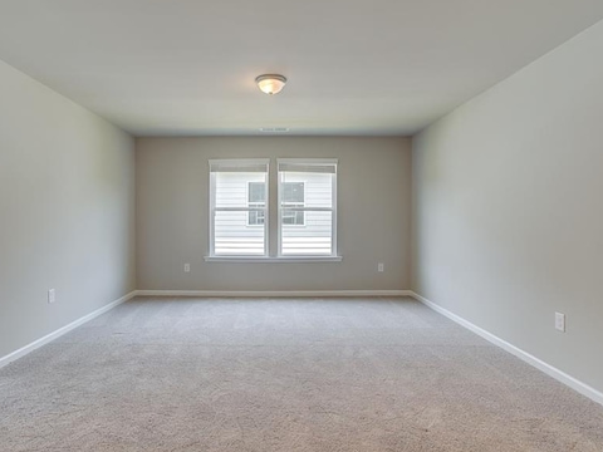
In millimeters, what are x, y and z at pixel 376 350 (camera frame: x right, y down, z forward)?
(619, 1057, 3186)

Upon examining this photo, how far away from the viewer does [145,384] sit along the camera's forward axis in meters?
2.40

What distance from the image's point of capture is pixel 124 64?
8.86ft

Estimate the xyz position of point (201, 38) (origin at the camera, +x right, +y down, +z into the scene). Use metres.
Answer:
(-0.65, -1.21, 2.33)

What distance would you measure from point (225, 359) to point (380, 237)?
3.22 meters

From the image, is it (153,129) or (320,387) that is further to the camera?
(153,129)

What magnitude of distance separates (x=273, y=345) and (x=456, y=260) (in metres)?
2.24

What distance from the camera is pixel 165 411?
2.08 meters

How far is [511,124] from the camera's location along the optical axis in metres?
3.20

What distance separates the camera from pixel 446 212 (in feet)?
14.4

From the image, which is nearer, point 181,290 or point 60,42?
point 60,42

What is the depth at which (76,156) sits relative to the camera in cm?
363

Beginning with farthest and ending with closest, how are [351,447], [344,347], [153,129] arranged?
[153,129]
[344,347]
[351,447]

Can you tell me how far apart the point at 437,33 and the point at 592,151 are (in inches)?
47.2

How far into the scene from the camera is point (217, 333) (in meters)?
3.53

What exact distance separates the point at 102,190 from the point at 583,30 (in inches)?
179

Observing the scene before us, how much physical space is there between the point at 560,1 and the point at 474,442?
7.72 ft

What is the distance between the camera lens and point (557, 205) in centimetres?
272

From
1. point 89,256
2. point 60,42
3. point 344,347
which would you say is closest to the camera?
point 60,42

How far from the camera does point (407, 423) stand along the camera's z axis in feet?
6.75

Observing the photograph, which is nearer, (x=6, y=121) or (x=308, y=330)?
(x=6, y=121)

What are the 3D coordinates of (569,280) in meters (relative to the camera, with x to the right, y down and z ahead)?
(1.78, 0.37, 2.62)

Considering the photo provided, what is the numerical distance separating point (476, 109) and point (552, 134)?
3.51 ft
